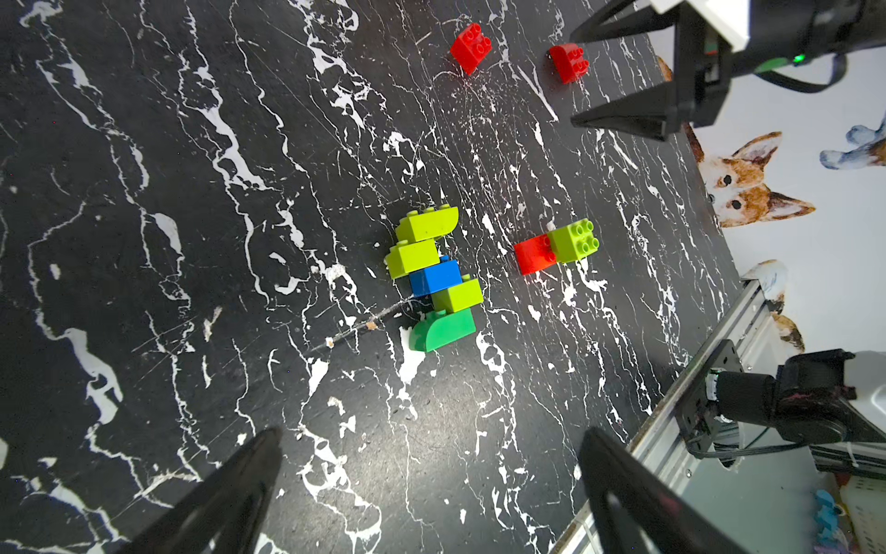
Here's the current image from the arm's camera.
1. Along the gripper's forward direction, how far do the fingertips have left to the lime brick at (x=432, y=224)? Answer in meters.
0.171 meters
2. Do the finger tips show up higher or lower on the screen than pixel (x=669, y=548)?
higher
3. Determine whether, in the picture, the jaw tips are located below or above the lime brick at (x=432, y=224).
below
